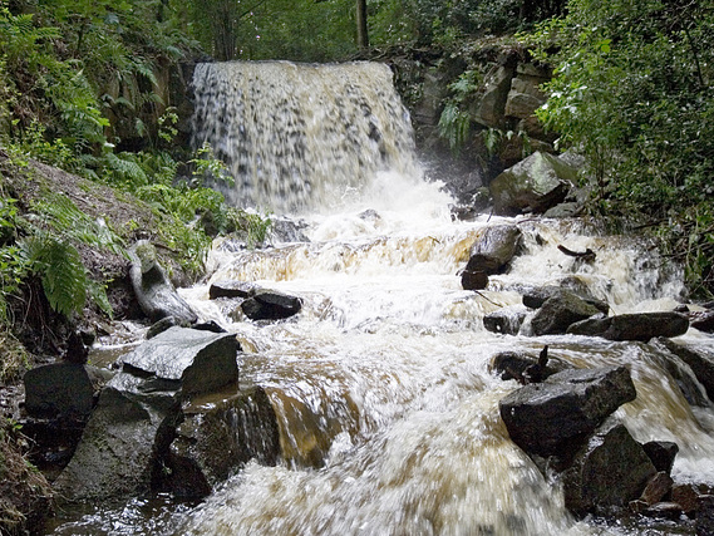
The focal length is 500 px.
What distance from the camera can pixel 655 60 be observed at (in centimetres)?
725

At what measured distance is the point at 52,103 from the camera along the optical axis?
7705 mm

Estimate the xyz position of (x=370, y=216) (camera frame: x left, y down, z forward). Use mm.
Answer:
(-300, -1119, 10939)

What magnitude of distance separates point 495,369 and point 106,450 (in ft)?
8.97

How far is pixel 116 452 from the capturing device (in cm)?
272

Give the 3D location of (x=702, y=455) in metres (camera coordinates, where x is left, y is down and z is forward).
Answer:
(-2.17, 1.18, 3.17)

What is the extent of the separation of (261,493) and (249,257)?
5653 mm

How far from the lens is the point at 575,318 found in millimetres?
5106

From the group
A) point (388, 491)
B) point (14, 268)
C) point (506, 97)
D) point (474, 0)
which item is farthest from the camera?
point (474, 0)

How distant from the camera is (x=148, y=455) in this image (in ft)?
8.93

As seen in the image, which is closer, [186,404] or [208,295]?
[186,404]

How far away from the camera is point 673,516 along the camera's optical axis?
8.17 ft

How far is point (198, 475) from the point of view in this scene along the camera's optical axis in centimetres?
268

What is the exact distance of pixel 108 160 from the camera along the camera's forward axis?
27.2ft

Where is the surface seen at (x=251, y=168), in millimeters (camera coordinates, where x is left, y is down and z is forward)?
(2647, -2491, 12631)

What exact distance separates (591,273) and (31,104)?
8465 mm

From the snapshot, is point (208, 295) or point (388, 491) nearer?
point (388, 491)

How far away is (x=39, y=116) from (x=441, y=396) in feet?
23.7

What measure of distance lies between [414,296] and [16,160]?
432cm

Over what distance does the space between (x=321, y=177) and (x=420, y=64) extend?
509 cm

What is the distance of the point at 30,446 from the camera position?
2.72 meters

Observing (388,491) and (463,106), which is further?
(463,106)

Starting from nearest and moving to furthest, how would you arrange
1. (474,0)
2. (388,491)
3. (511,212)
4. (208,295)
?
1. (388,491)
2. (208,295)
3. (511,212)
4. (474,0)
